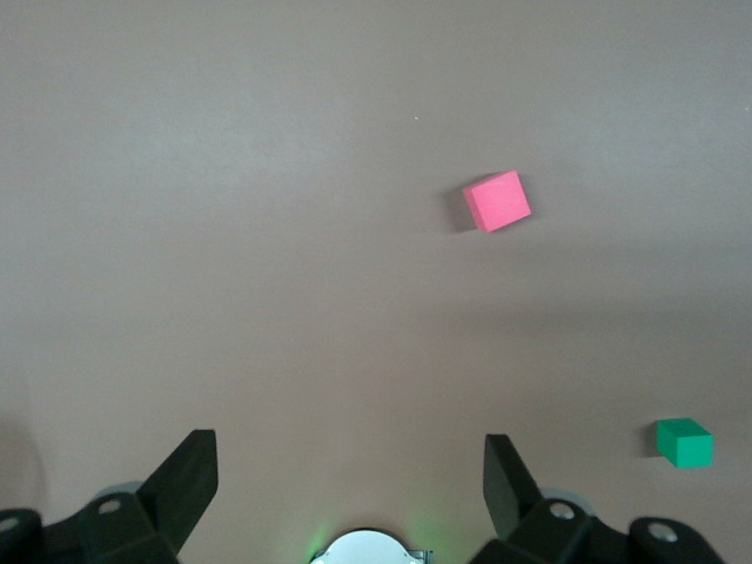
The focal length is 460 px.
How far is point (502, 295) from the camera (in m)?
0.653
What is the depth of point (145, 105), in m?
0.605
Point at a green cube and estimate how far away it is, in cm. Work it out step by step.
Location: (685, 443)
Endpoints: (685, 418), (685, 468)
Apparent size = 468 - 418 = 50 px
True size: about 7.2 cm
Depth = focal length * true size / apparent size = 460 * 7.2 / 50 = 66.2 cm
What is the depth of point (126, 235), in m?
0.644
